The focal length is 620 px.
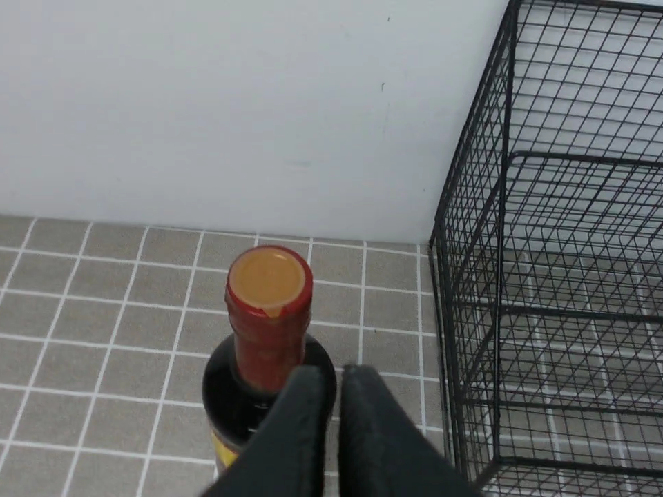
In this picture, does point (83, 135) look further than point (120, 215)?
No

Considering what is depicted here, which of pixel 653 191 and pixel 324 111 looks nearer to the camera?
pixel 324 111

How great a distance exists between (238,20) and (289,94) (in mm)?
64

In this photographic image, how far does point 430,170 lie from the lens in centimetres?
49.4

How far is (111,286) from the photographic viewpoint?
0.508 metres

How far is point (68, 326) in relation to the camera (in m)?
0.483

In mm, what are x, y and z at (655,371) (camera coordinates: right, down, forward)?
(256, 97, 499)

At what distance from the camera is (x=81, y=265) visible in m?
0.519

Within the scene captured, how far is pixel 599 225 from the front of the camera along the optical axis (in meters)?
0.550

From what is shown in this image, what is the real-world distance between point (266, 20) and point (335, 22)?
0.143ft

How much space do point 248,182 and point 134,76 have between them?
0.402 ft

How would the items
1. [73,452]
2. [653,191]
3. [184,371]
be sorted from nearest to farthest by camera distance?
[73,452]
[184,371]
[653,191]

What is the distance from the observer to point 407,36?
40.7 cm

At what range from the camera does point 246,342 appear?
22.2 centimetres

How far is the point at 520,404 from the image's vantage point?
468mm

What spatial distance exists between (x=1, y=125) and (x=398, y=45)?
0.983 feet

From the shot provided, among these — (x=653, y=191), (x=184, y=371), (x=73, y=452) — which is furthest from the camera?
(x=653, y=191)

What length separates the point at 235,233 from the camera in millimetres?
552

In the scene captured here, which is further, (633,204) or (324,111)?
(633,204)

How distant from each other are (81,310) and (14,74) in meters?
0.182

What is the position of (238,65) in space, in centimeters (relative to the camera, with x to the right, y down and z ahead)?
(-6.3, -12.5, 42.5)

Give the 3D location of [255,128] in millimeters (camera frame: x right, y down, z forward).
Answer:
(-56, -90, 466)

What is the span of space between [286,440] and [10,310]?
0.471m
